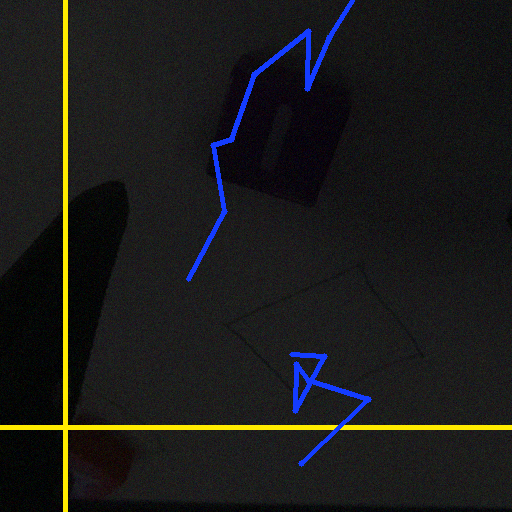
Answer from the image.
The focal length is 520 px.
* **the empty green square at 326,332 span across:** 49 mm
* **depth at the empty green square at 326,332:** 178 mm
